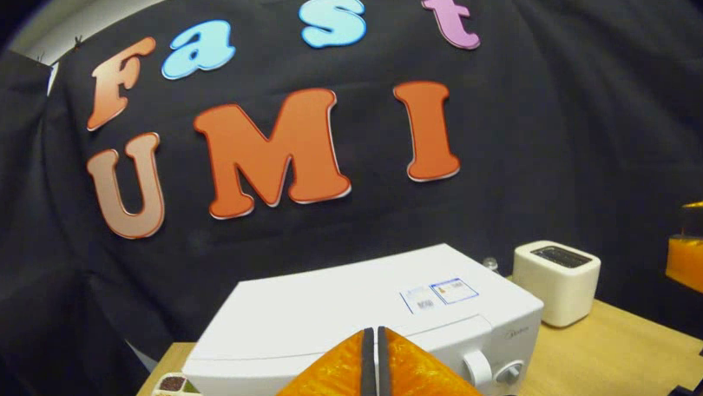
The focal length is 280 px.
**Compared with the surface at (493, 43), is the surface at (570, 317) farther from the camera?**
No

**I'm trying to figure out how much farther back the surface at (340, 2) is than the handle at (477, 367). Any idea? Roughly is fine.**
Approximately 44 cm

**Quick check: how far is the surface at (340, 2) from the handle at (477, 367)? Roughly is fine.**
Approximately 93 cm

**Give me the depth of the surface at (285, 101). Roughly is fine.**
Approximately 62 cm

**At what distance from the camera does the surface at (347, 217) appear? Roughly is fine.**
Approximately 68 cm

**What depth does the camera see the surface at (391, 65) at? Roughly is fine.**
Approximately 65 cm

